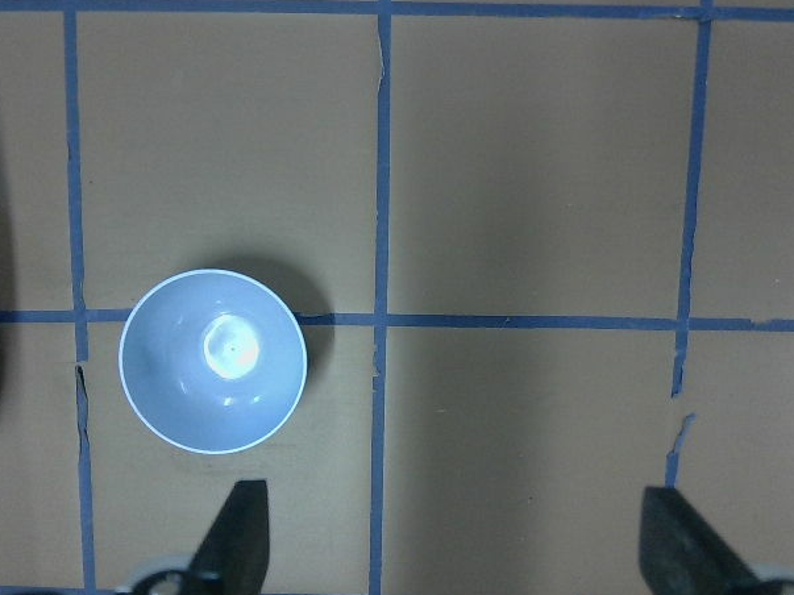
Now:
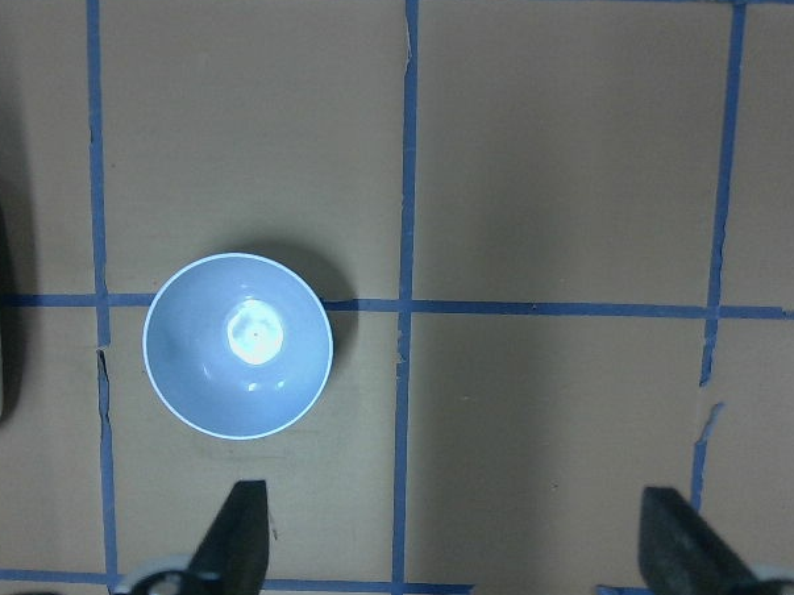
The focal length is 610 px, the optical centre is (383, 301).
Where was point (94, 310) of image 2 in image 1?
[72, 325]
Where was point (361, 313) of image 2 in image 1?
[337, 328]
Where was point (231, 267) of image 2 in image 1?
[207, 283]
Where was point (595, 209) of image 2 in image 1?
[567, 224]
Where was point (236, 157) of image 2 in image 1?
[212, 174]
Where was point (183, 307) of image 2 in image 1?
[159, 322]
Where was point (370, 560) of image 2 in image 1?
[347, 573]
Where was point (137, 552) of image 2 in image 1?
[115, 567]
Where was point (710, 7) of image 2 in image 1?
[676, 24]
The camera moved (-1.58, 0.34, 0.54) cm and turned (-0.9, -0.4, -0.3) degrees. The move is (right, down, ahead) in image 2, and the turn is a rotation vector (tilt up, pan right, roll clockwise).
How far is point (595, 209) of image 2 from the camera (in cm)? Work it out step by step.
Same point in image 1: (567, 224)
Lens distortion: small
Corrected for the turn = (567, 224) rotated by (0.9, 0.4, 0.3) degrees = (572, 215)
Shift in x = 572 − 595 = -23 px
Pixels from centre = 572 − 383 = 189 px
Depth = (focal length × move right − pixels from centre × move ahead) / shift = (610 × (-1.58) − 189 × 0.54) / (-23) = (-963.8 − 102.06) / (-23) = -1065.86 / (-23) = 46.3 cm
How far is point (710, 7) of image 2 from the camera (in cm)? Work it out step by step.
Same point in image 1: (676, 24)
Lens distortion: small
Corrected for the turn = (676, 24) rotated by (0.9, 0.4, 0.3) degrees = (685, 13)
Shift in x = 685 − 710 = -25 px
Pixels from centre = 685 − 383 = 302 px
Depth = (focal length × move right − pixels from centre × move ahead) / shift = (610 × (-1.58) − 302 × 0.54) / (-25) = (-963.8 − 163.08) / (-25) = -1126.88 / (-25) = 45.1 cm
